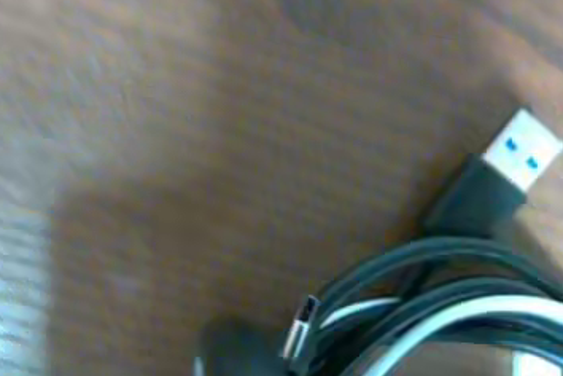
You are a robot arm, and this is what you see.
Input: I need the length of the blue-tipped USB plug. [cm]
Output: I'd say 3.3 cm.
